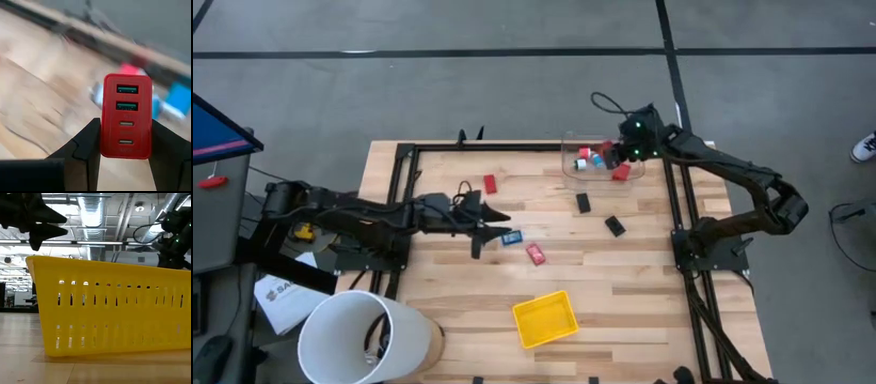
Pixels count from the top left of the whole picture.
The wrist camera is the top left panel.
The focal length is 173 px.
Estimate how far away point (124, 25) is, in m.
0.313
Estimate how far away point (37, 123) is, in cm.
29.9
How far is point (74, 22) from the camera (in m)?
0.336
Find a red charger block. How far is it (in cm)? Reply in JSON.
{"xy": [127, 114], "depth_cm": 9.2}
